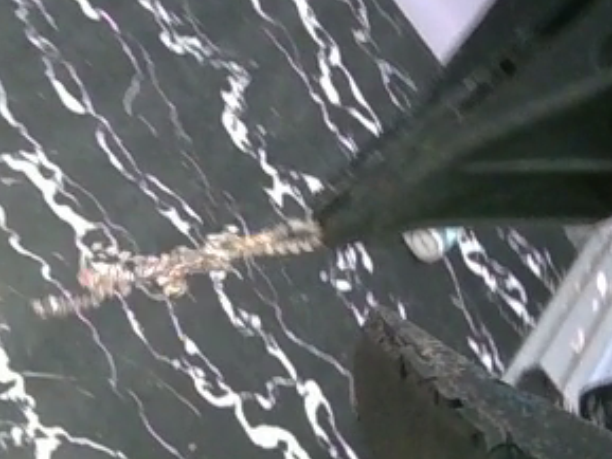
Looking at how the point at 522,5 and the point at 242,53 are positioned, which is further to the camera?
the point at 242,53

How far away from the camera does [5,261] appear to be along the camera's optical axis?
476 mm

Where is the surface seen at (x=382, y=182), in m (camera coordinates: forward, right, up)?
(0.232, 0.018, 0.012)

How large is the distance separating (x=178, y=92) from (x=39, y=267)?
0.170 meters

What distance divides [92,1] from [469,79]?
412 mm

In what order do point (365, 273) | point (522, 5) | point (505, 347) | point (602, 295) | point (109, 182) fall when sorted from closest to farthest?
point (522, 5)
point (109, 182)
point (365, 273)
point (505, 347)
point (602, 295)

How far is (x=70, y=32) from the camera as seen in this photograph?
0.559 m

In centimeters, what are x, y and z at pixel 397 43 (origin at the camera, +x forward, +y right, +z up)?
(77.6, 7.3, 15.4)

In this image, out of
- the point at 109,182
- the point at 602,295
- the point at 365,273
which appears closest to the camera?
the point at 109,182

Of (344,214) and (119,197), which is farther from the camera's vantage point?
(119,197)

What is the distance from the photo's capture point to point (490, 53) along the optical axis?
0.225 m

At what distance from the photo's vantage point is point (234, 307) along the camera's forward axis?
56.6cm

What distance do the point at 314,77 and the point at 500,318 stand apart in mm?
233

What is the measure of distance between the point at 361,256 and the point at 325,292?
49 mm

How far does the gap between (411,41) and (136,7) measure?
274mm

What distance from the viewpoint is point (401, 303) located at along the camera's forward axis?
0.665 meters

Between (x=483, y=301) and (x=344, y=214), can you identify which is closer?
(x=344, y=214)

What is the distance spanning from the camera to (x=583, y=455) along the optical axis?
8.9 centimetres

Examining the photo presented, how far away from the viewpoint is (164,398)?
0.511 m

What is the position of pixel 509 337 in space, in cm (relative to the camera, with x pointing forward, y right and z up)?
(73.1, 15.1, -8.2)

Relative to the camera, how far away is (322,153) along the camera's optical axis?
2.196 feet

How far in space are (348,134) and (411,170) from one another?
46.9 centimetres

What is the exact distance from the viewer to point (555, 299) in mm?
785
